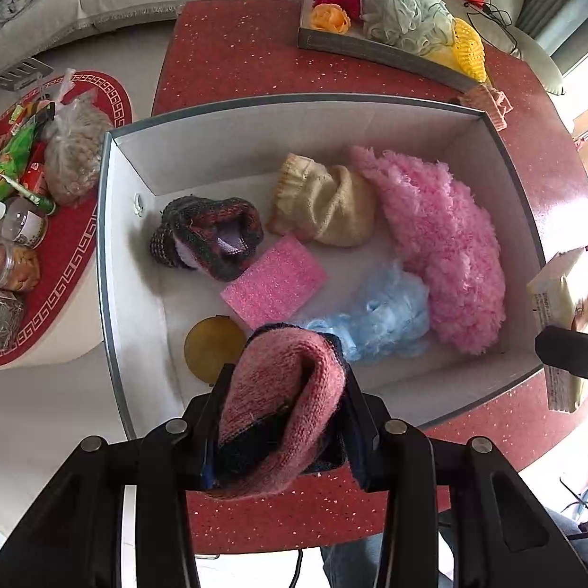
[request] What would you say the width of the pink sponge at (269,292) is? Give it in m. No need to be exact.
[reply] 0.05 m
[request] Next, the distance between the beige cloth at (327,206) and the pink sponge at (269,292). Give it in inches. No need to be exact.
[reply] 3 in
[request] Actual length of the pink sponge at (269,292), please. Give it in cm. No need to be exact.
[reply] 7 cm
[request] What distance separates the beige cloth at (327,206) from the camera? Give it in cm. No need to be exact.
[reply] 19 cm
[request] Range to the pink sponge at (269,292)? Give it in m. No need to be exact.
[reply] 0.21 m
